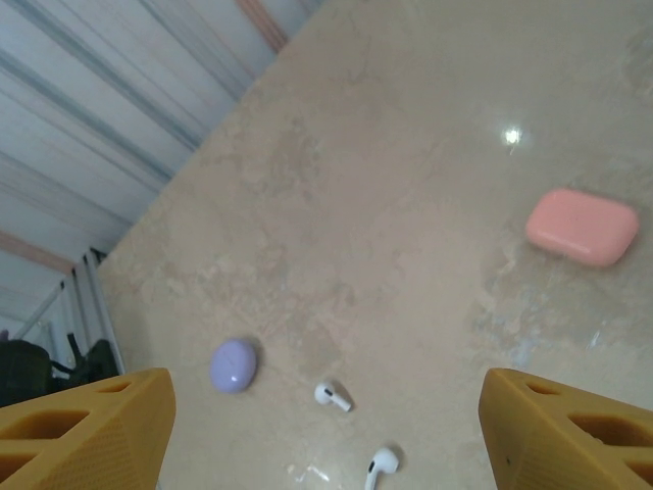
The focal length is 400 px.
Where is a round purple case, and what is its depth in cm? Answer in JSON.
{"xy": [235, 357], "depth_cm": 36.9}
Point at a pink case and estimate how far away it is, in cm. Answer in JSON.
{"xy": [584, 227], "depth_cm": 25.6}
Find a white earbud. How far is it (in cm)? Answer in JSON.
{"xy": [324, 393], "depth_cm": 31.0}
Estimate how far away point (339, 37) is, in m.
0.556
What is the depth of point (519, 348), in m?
0.263
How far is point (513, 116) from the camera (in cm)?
34.5
